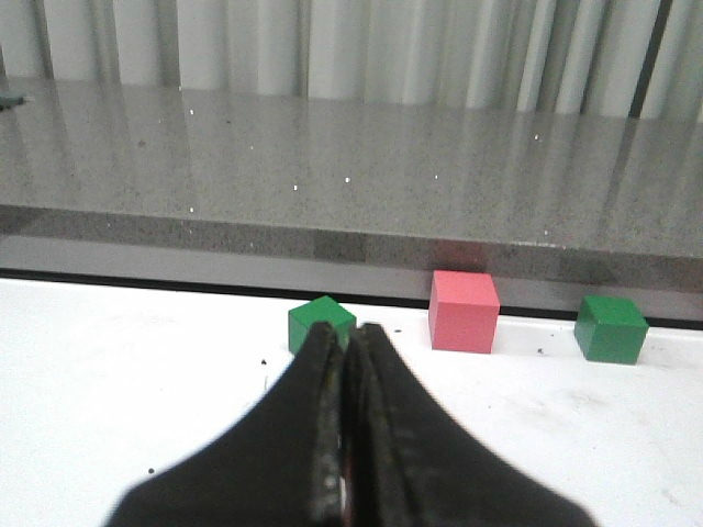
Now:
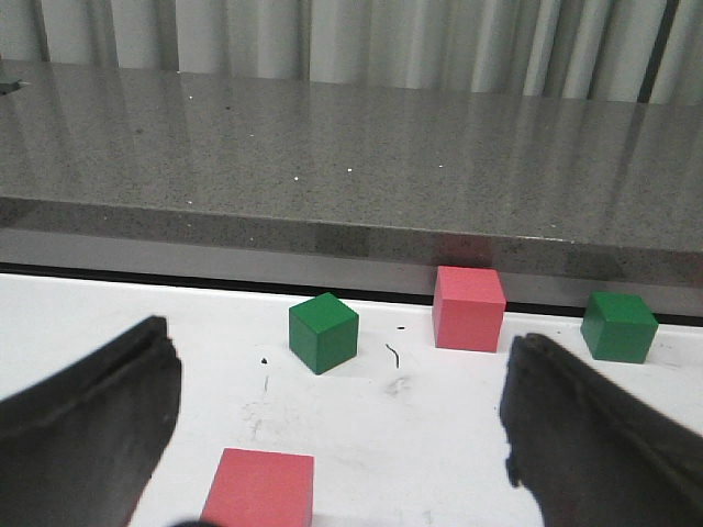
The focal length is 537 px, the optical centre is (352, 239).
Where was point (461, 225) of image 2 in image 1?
[456, 231]
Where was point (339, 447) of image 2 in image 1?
hidden
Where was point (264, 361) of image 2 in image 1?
[263, 362]
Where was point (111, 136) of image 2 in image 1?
[114, 148]
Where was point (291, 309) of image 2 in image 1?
[290, 311]
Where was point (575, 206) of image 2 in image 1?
[566, 214]
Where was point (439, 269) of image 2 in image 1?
[435, 274]
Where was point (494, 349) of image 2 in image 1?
[489, 351]
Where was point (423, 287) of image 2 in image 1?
[419, 291]
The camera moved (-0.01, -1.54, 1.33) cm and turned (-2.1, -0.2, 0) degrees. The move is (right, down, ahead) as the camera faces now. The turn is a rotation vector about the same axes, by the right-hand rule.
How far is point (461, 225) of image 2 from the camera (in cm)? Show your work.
In image 1: (456, 231)
Lens distortion: small
Corrected for the turn = (456, 231) rotated by (2.1, 0.2, 0) degrees = (458, 211)
Shift in y = 211 - 225 = -14 px
Pixels from centre = 211 - 239 = -28 px
Depth = (focal length × move down - pixels from centre × move ahead) / shift = (537 × (-1.54) - (-28) × 1.33) / (-14) = (-826.98 - (-37.24)) / (-14) = -789.74 / (-14) = 56.4 cm
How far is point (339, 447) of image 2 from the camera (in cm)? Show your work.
In image 1: hidden, so can't triangulate
Depth ≈ 42.8 cm
